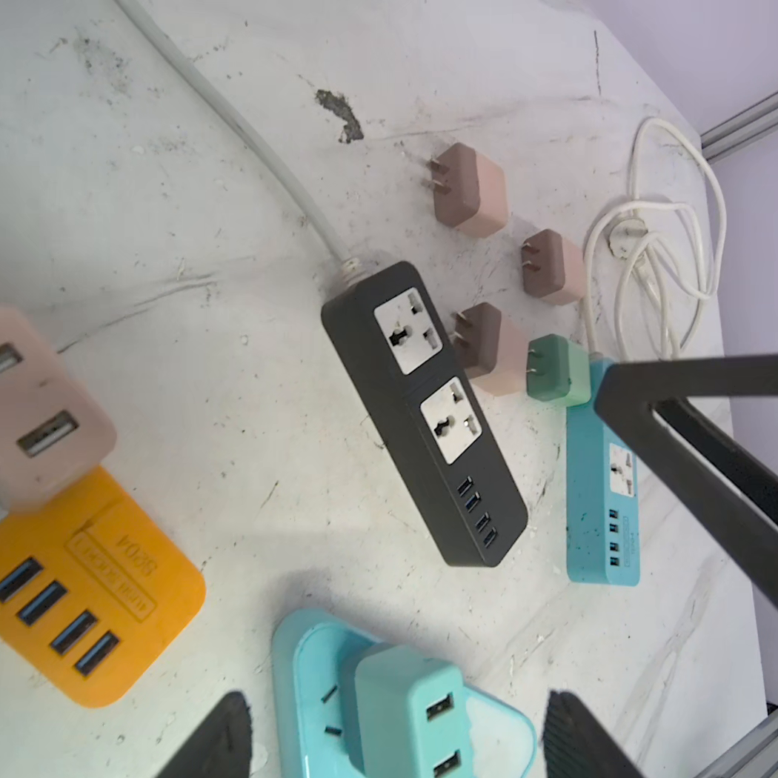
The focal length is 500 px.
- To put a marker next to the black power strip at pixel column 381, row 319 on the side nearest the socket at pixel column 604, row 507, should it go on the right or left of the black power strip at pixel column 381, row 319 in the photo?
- right
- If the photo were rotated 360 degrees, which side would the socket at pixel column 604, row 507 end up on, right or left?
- right
